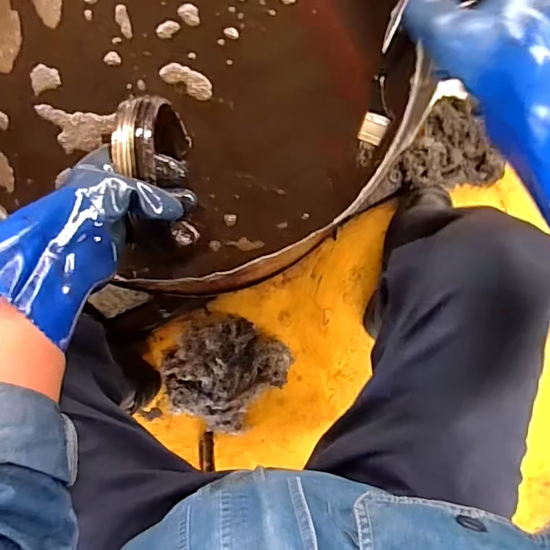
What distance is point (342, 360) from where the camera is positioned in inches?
33.15

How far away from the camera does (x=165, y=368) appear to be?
2.701 feet

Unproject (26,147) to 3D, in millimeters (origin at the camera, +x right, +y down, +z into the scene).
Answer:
(-280, -137, 553)

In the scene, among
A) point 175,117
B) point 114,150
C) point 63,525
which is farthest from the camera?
point 175,117

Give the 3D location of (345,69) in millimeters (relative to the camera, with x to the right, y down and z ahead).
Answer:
(73, -215, 576)

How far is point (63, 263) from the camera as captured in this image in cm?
38.2

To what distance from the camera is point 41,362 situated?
1.180ft

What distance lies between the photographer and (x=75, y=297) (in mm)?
393

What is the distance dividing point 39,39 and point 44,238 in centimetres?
30.9

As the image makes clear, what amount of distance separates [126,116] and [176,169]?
0.200ft

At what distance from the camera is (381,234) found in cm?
85.1

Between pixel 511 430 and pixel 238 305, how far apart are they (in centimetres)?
51.6

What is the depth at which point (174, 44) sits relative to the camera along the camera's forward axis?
571 millimetres

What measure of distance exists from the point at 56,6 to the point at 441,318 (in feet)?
1.71

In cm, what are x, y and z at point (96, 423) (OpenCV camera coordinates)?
(-17.1, 14.3, 43.4)

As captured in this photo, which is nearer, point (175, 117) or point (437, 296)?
point (437, 296)

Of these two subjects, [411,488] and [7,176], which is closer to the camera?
[411,488]

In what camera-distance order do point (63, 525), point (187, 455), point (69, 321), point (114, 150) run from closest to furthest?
point (63, 525) < point (69, 321) < point (114, 150) < point (187, 455)

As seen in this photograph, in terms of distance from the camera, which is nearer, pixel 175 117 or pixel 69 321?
pixel 69 321

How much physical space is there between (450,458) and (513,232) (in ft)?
0.62

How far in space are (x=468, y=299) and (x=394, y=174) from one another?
0.48 meters

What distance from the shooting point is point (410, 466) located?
1.337 ft

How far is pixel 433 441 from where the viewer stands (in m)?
0.40
